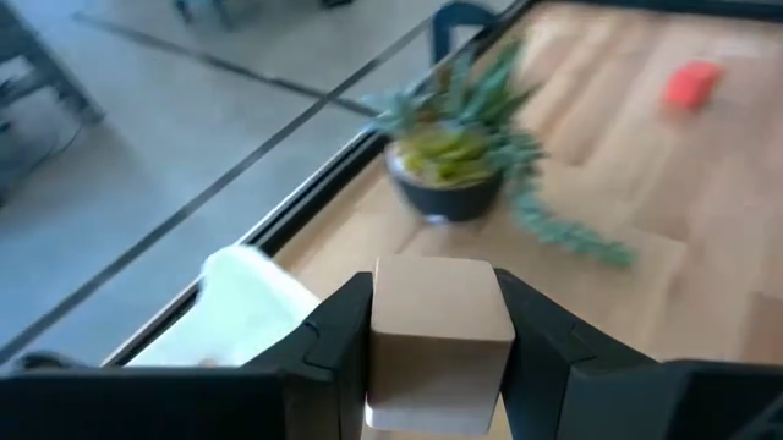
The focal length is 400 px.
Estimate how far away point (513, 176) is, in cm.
29.5
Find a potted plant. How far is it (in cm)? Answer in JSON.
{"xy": [459, 154], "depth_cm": 28.3}
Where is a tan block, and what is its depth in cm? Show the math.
Position in the image: (442, 324)
Opposite edges: (371, 341), (509, 350)
Span in the image = √((509 − 371)² + (350 − 341)²) = 138 px
Real span ≈ 2.8 cm
Depth = focal length × real span ÷ span in the image = 400 × 2.8 ÷ 138 = 8.1 cm
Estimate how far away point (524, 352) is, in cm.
7.6
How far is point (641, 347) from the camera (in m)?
0.249
